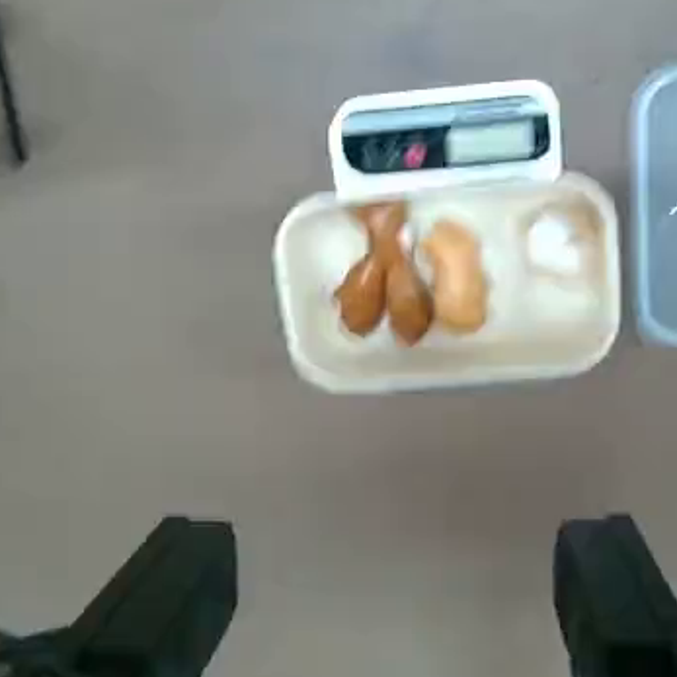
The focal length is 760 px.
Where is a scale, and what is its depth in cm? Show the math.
Location: (445, 143)
Opposite edges: (328, 151), (559, 124)
Span in pixels = sqrt((559 - 328)^2 + (151 - 124)^2) = 233 px
Physical span ≈ 15.2 cm
Distance from the camera = focal length * physical span / span in pixels = 760 * 15.2 / 233 = 49.6 cm
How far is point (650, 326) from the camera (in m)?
0.54
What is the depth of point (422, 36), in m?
0.49
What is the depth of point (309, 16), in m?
0.49
